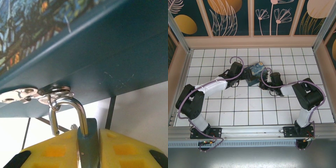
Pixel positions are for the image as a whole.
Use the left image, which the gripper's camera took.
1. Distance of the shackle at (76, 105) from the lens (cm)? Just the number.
7.1
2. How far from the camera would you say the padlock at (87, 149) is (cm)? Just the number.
7.7
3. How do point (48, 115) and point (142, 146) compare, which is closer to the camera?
point (142, 146)
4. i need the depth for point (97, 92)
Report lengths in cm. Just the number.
8.6
